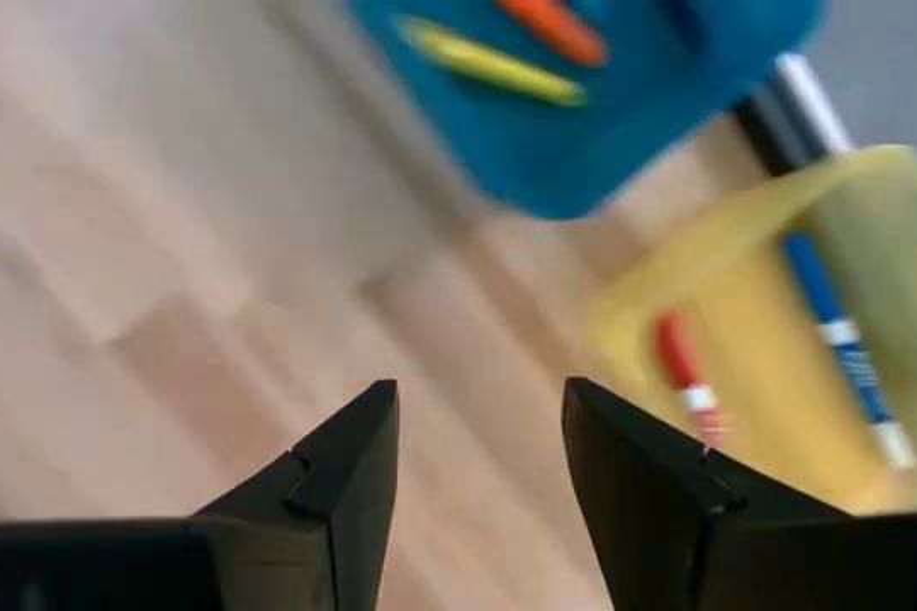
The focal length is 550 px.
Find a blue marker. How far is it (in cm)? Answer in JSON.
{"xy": [838, 328], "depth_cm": 25.4}
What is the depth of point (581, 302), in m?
0.249
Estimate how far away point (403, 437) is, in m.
0.243
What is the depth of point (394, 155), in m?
0.230
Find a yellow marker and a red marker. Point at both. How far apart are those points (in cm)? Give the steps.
Yellow marker: at (467, 58), depth ≈ 22.1 cm
Red marker: at (675, 353), depth ≈ 25.1 cm
Difference across the image ≈ 15.5 cm
Depth difference = 25.1 - 22.1 = 3.0 cm
Total distance = √(difference across the image² + depth difference²) = √(15.5² + 3.0²) = 15.8 cm
